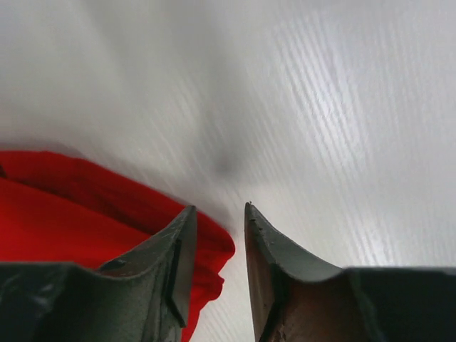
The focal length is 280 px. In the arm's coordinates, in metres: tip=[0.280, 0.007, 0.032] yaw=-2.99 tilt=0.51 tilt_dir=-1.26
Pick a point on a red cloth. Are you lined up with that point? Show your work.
Red cloth: pixel (87, 214)
Going straight down, the gripper lands at: (224, 194)
Gap right in the picture ≈ -0.070 m
Gap up in the picture ≈ -0.002 m
Picture right, in the arm's axes = (cos(yaw), sin(yaw)) = (cos(-2.99), sin(-2.99)) = (-0.989, -0.151)
Picture up, in the arm's axes = (-sin(yaw), cos(yaw)) = (0.151, -0.989)
Move = gap right * picture right + gap up * picture up = -0.070 * (-0.989, -0.151) + (-0.002) * (0.151, -0.989) = (0.069, 0.013) m
Goal = tip + move = (0.280, 0.007) + (0.069, 0.013) = (0.349, 0.020) m
Distance to move = sqrt(0.069^2 + 0.013^2) = 0.070 m
Lined up (within 0.02 m)? 0.070 >= 0.02, so no
